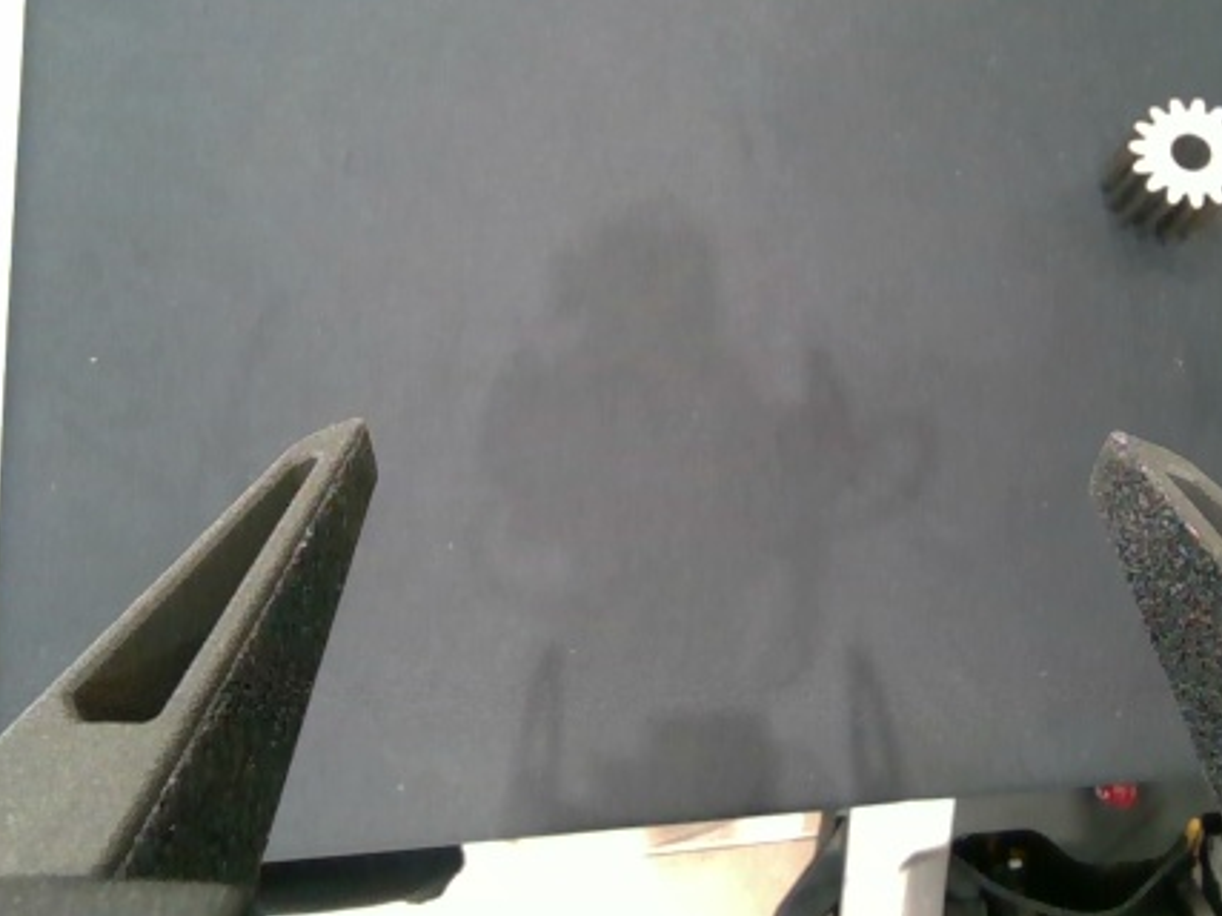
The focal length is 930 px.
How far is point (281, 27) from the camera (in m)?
0.381
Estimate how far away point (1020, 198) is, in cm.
35.2
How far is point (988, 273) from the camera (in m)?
0.348
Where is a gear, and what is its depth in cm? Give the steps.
Position in the image: (1183, 164)
Opposite edges: (1136, 125), (1215, 204)
Span in pixels = sqrt((1215 - 1136)**2 + (204 - 125)**2) = 112 px
True span ~ 3.9 cm
Depth = focal length * true span / span in pixels = 930 * 3.9 / 112 = 32.4 cm
